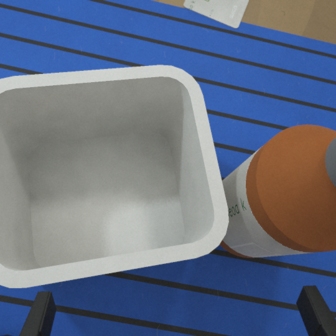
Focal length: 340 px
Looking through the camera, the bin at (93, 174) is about 249 mm away.
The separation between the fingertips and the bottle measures 69 mm.
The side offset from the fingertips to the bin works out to 54 mm to the left.
